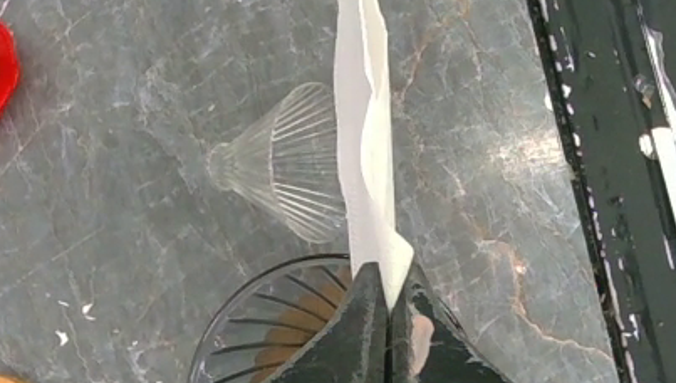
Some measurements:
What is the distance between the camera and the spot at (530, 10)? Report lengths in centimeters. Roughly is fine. That's 48 cm.
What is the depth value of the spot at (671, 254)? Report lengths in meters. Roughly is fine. Close to 0.43 m.
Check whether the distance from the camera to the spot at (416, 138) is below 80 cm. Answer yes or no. Yes.
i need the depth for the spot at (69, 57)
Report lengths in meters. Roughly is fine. Approximately 0.54 m.
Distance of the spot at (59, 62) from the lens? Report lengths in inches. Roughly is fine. Depth: 21 in.
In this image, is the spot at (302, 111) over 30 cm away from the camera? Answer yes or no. Yes.
